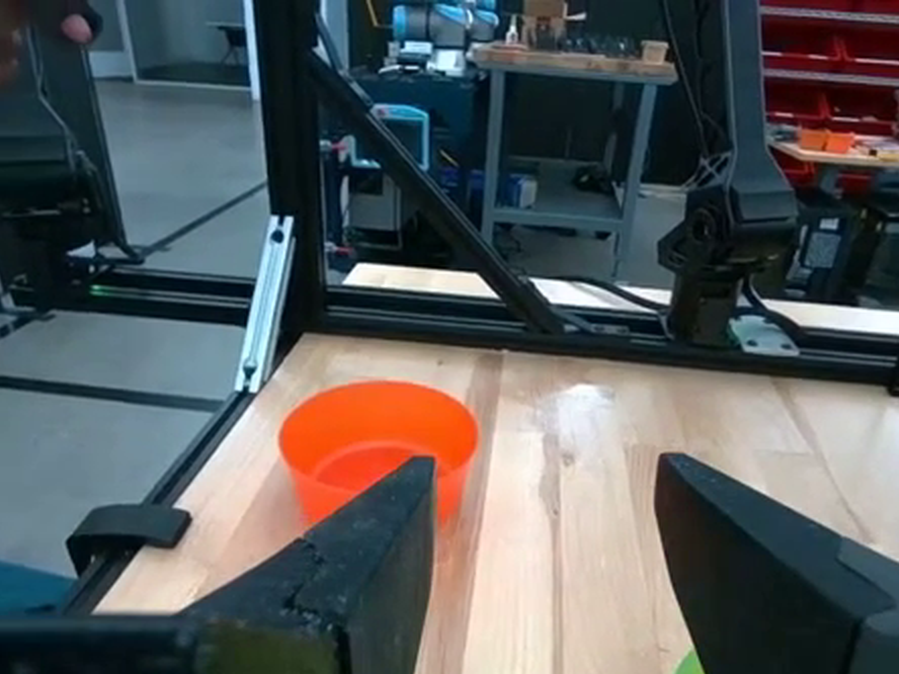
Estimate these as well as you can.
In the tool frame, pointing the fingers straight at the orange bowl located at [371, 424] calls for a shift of 82 millimeters left and 131 millimeters down.
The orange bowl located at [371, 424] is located 334 millimeters from the end effector's fingertips.
